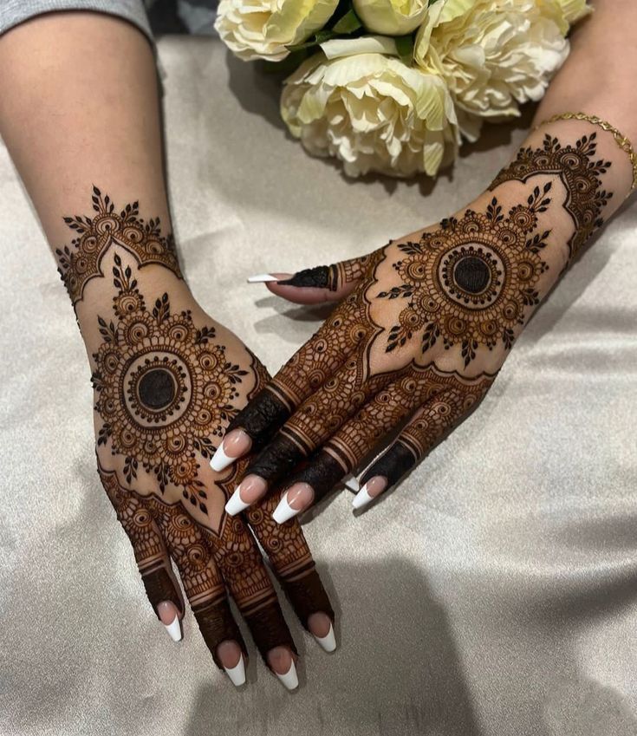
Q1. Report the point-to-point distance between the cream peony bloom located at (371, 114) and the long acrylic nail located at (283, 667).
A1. 11 in

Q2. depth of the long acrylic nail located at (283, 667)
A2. 15 in

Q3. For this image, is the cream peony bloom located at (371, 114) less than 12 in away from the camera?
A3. No

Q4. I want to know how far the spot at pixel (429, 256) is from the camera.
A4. 16 in

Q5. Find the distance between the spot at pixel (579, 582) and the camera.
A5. 16 in

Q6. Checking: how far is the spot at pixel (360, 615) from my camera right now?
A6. 16 in

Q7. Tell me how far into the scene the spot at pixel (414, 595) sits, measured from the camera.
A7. 16 in

